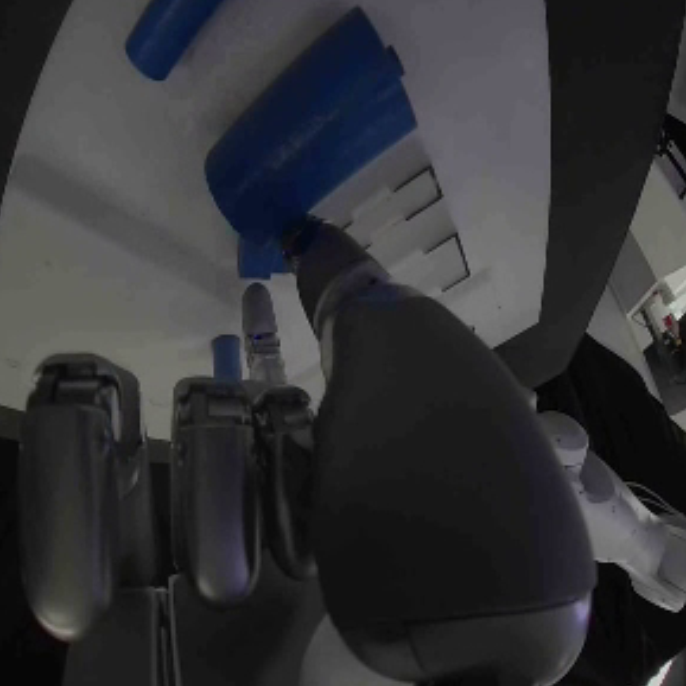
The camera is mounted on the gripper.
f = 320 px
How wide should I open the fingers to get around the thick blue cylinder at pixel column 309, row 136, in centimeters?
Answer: 3.1cm
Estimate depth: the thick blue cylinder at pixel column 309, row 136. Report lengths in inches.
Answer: 3.1in
